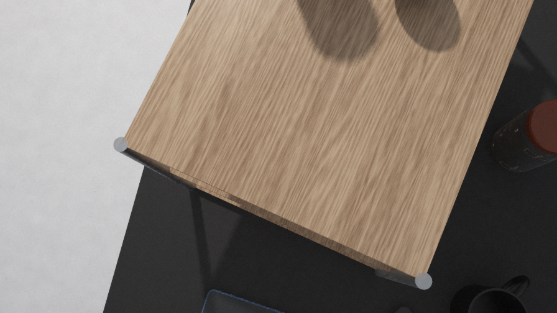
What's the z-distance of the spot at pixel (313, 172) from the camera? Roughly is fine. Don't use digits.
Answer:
nineteen inches
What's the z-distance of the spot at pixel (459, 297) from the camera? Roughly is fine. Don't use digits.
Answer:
twenty-eight inches
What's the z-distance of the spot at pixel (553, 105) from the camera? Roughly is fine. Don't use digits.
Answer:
twenty-five inches
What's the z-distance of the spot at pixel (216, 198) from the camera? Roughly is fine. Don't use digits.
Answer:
thirty-one inches
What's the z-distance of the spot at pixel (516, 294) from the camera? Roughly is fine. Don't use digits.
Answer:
twenty-six inches
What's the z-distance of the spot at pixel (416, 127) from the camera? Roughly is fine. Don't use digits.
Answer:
nineteen inches
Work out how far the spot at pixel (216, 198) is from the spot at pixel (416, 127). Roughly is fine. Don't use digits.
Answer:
sixteen inches
